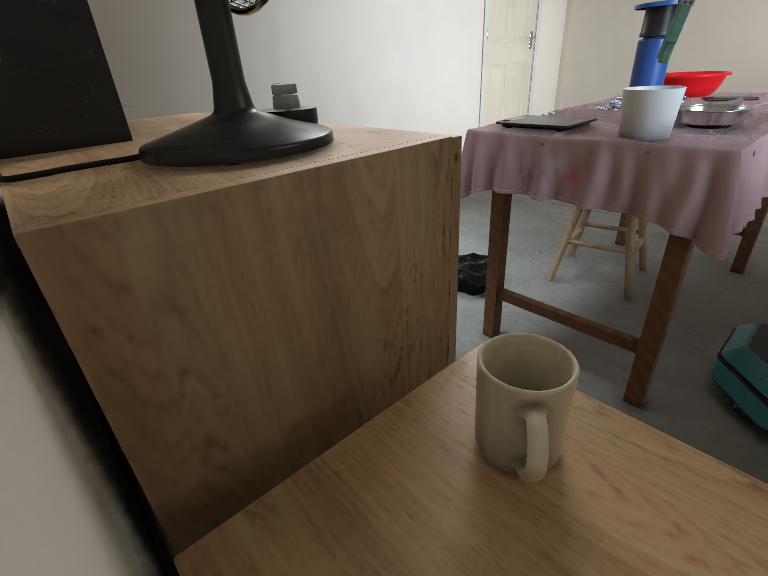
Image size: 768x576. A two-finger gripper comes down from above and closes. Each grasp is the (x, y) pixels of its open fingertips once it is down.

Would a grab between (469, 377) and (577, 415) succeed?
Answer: Yes

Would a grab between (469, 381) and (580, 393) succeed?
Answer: Yes

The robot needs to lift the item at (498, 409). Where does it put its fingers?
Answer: [[468, 387], [582, 406]]

